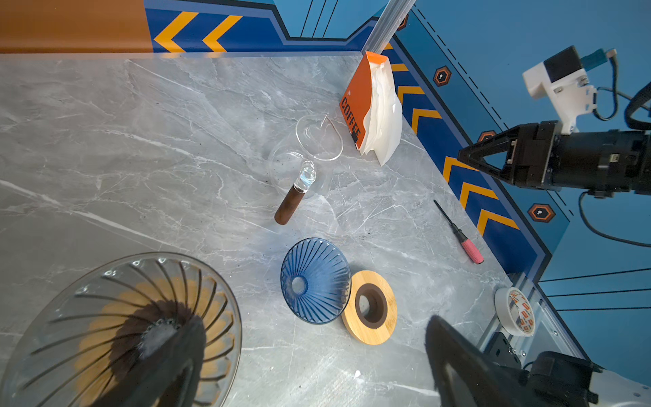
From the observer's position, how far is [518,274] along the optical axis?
0.593 m

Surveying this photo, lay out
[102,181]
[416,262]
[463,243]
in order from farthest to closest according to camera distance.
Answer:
[463,243], [416,262], [102,181]

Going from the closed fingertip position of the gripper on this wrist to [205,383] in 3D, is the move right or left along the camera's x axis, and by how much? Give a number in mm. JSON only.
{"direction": "left", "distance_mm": 71}

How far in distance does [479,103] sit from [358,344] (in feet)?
1.921

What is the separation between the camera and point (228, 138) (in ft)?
1.297

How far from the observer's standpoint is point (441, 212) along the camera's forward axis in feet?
1.820

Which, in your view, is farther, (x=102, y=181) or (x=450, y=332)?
(x=102, y=181)

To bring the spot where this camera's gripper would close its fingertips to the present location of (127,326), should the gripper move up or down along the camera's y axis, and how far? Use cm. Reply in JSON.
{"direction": "down", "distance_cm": 3.7}

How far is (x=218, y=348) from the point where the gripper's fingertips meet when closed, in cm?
10.4

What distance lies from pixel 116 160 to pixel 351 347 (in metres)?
0.420

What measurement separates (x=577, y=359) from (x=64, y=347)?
0.586 metres

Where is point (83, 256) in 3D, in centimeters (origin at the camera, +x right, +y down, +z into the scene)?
(-26.9, 6.3, 26.2)

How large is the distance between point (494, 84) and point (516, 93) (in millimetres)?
50

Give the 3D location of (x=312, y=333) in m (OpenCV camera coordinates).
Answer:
(-0.008, 0.183, 0.330)

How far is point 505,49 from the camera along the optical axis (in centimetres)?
50.0

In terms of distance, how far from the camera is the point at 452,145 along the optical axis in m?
0.639

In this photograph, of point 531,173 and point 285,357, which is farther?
point 285,357

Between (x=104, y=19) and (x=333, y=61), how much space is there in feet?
1.513

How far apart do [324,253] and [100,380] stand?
0.230m

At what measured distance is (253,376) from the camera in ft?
0.932

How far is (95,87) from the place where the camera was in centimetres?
33.9

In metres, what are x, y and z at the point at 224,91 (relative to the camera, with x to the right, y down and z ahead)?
(-0.175, -0.189, 0.431)

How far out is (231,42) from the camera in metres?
0.488

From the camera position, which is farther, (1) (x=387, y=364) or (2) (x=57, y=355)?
(1) (x=387, y=364)

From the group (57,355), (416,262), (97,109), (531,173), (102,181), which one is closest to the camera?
(57,355)

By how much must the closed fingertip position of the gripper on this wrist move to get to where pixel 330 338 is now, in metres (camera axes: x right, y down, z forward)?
(0.020, 0.143, 0.244)

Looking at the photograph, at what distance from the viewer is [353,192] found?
46.5 cm
